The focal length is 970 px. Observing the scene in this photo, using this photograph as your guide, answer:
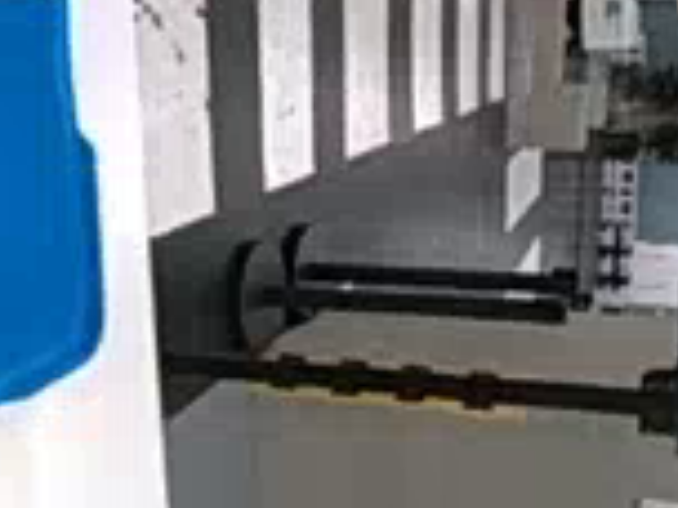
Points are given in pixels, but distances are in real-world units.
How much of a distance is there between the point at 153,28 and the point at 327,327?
46.87 inches

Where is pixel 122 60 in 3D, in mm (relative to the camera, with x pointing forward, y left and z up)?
(696, 151, 137)

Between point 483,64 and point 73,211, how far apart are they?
5490mm

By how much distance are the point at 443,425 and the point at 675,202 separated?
433.74 inches

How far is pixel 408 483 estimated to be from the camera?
2.72m

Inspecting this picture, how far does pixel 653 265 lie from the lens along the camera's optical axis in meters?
12.56

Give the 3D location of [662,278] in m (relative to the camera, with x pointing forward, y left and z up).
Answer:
(12.470, -4.273, -0.323)

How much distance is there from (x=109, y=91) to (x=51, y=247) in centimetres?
18.6

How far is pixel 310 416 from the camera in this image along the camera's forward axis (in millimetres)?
2784

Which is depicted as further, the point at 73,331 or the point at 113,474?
the point at 113,474

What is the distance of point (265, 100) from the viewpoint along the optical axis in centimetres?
281.4

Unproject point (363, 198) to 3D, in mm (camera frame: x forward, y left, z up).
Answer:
(3749, -102, 215)

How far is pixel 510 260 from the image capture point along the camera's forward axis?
7.23 metres

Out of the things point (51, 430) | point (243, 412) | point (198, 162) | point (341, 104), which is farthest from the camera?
point (341, 104)

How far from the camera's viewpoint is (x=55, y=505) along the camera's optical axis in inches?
25.27

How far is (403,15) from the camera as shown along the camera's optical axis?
4.14m

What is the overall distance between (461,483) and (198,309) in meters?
0.87

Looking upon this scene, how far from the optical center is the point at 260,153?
2814mm

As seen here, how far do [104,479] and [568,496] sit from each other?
6.869 feet

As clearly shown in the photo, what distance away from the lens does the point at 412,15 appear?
423.8 cm

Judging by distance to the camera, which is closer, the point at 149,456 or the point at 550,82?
the point at 149,456

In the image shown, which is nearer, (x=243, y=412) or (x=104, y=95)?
(x=104, y=95)

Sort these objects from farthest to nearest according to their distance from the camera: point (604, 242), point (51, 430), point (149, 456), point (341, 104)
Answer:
point (604, 242) > point (341, 104) > point (149, 456) > point (51, 430)
